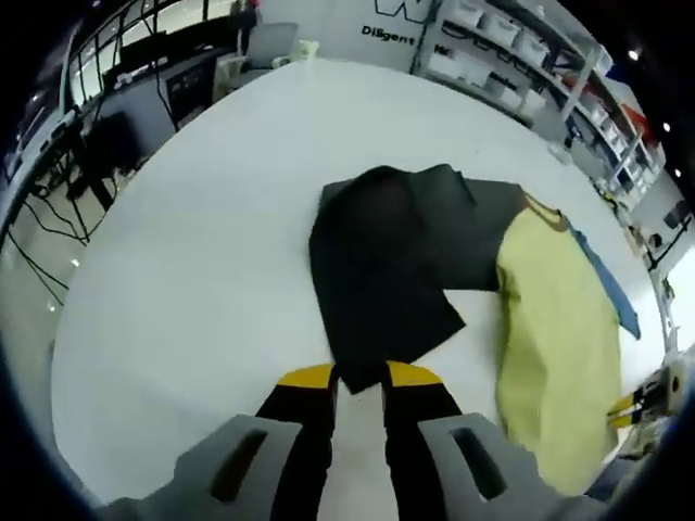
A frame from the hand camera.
In terms of distance to the camera, between pixel 242,119 and pixel 377,205 the larger belongs to pixel 242,119.
Between the white table located at 196,250 and pixel 245,174, the one that comes first in depth is the white table located at 196,250.
The range from the camera to the dark sleeve located at 380,288 is 153 mm.
Seen from the camera, pixel 490,404 lies at a depth of 119 mm.
The estimated depth of pixel 454,389 from the camera is 124 mm.
